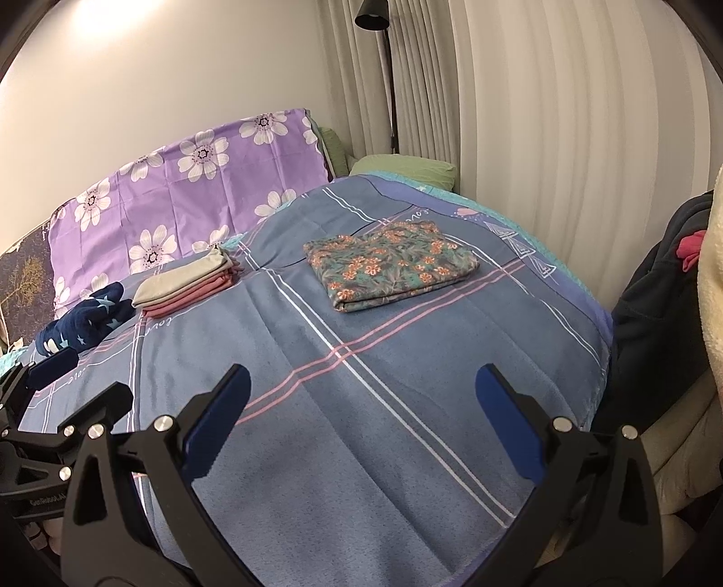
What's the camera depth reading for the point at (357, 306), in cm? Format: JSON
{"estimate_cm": 35.4}
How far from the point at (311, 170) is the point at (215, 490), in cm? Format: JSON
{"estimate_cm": 127.4}
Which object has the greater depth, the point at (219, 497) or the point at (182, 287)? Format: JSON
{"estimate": "point at (182, 287)"}
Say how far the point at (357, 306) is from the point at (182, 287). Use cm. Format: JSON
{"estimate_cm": 35.3}
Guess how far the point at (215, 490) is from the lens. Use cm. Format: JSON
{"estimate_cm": 19.5}
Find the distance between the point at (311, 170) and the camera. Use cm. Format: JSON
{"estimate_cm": 121.3}
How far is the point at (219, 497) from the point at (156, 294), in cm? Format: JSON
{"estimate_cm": 40.2}
